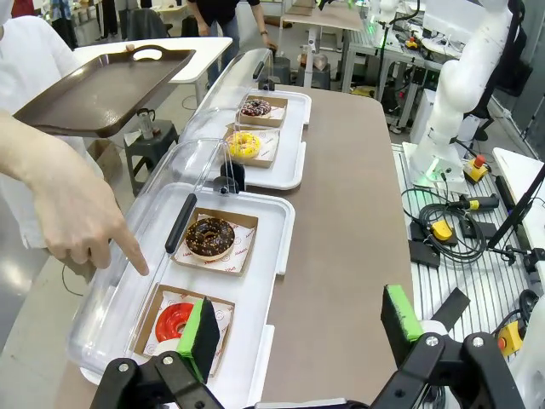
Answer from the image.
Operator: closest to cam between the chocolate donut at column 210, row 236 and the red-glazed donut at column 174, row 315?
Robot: the red-glazed donut
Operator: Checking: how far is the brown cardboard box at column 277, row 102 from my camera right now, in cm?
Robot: 94.2 cm
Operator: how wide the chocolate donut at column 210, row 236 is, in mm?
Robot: 91 mm
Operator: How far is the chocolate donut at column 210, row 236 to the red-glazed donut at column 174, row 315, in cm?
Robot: 16.9 cm
